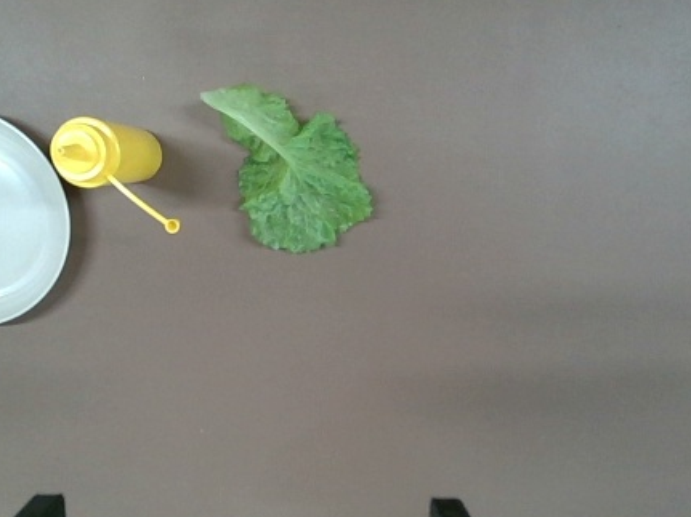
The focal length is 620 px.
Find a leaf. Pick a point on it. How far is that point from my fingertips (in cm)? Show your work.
Where the fingertips would meet: at (253, 512), depth ≈ 16.4 cm
Leaf: at (307, 196), depth ≈ 54.5 cm
Ahead = object depth - fingertip depth = 54.5 - 16.4 = 38.1 cm
Right of the fingertips ≈ 2.2 cm
Down from the fingertips ≈ -14.0 cm
Total distance = √(ahead² + right² + down²) = √(38.1² + 2.2² + (-14.0)²) = 40.7 cm
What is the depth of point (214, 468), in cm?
62.2
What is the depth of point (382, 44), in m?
0.533
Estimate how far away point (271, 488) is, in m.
0.625
